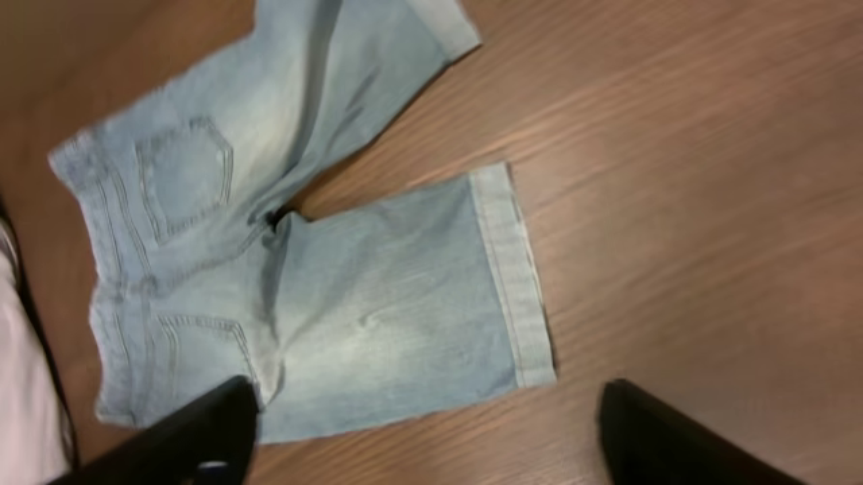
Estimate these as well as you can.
The gripper's remaining advance to be level with the denim shorts seen at (367, 307) is 29.8 cm.
The gripper's remaining advance to be level with the stitched hem seen at (499, 214) is 30.4 cm.
The lateral correction needed for the stitched hem seen at (499, 214) is to the right.
